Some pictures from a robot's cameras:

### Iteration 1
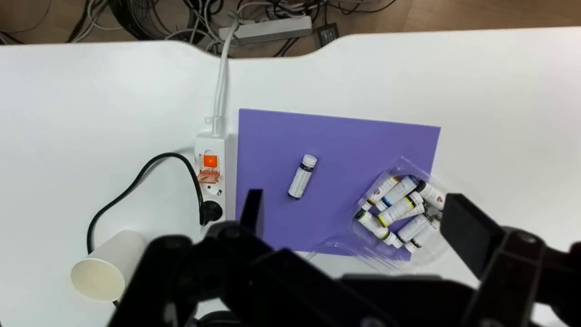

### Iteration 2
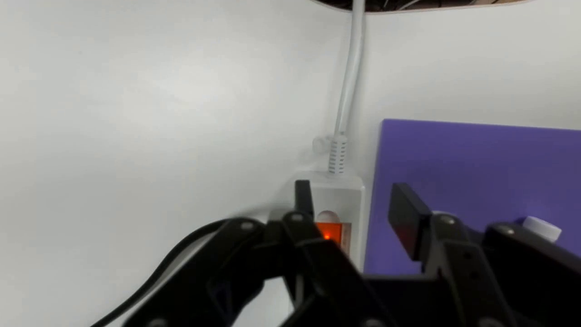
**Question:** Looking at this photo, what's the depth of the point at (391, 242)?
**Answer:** ~264 mm

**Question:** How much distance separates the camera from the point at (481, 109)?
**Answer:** ~243 mm

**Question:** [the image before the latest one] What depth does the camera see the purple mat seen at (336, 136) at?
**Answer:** ~542 mm

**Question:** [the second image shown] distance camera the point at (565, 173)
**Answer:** ~247 mm

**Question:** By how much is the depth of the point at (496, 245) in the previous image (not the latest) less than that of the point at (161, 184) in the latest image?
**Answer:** 145 mm

